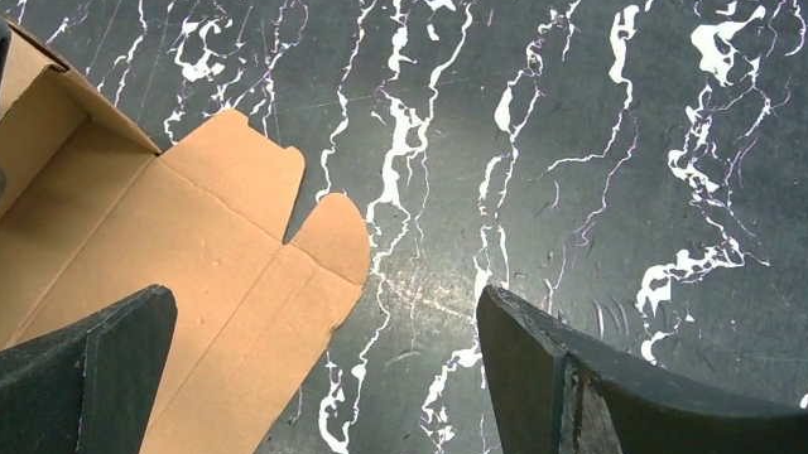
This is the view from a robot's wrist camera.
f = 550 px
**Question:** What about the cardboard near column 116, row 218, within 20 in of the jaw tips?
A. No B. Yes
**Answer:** B. Yes

